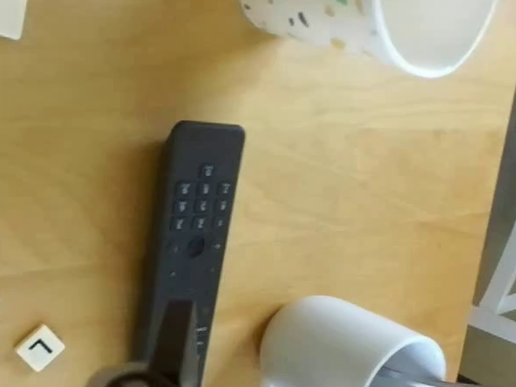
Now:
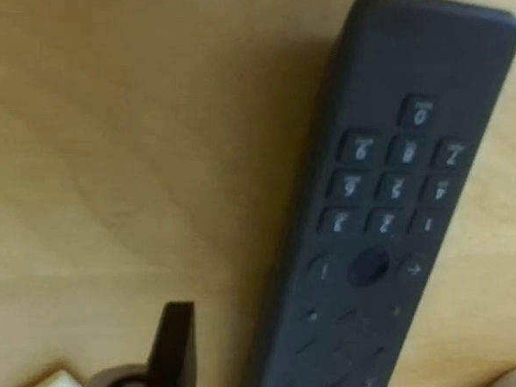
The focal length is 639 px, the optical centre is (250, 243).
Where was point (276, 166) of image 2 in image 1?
[143, 203]
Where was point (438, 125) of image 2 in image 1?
[217, 176]
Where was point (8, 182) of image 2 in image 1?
[17, 221]
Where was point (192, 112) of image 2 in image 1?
[101, 180]
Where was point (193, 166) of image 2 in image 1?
[104, 206]
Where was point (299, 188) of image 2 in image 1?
[158, 210]
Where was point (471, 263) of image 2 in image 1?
[247, 246]
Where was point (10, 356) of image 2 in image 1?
[15, 317]
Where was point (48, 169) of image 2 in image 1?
[36, 213]
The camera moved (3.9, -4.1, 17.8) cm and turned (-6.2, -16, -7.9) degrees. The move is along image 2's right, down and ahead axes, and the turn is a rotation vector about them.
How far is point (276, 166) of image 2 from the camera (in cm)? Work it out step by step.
Match in image 1: (143, 203)
Lens distortion: small
Corrected for the turn = (143, 203) rotated by (6.2, 16, 7.9) degrees = (334, 131)
Parallax in x = 334 - 276 = 58 px
Pixels from centre = 334 - 250 = 84 px
Depth = (focal length * move right - pixels from centre * move ahead) / parallax = (639 * 3.9 - 84 * 17.8) / 58 = (2492.1 - 1495.2) / 58 = 996.9 / 58 = 17.2 cm
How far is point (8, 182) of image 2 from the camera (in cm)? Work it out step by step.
Match in image 1: (17, 221)
Lens distortion: small
Corrected for the turn = (17, 221) rotated by (6.2, 16, 7.9) degrees = (213, 136)
Parallax in x = 213 - 8 = 205 px
Pixels from centre = 213 - 250 = -37 px
Depth = (focal length * move right - pixels from centre * move ahead) / parallax = (639 * 3.9 - (-37) * 17.8) / 205 = (2492.1 - (-658.6)) / 205 = 3150.7 / 205 = 15.4 cm
